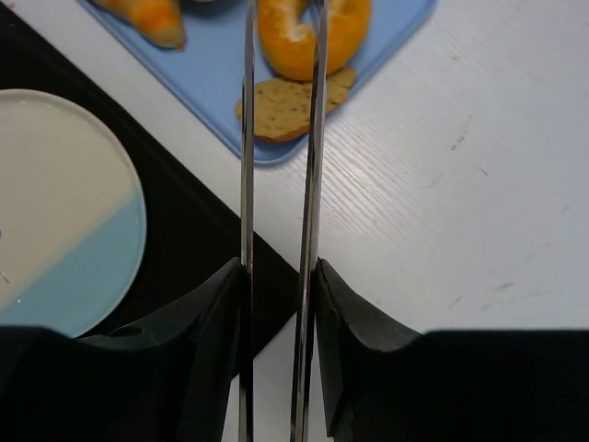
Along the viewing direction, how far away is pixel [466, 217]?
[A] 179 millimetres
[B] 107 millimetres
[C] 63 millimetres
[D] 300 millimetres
D
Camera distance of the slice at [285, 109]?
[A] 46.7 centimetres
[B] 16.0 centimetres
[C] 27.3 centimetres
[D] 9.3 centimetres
C
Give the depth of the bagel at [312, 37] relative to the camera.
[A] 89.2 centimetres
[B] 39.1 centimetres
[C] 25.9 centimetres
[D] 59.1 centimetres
C
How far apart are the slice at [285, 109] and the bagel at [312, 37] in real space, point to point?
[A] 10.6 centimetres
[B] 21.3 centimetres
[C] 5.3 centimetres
C
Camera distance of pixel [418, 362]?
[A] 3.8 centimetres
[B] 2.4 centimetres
A
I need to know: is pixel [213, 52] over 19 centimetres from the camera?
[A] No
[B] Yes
B
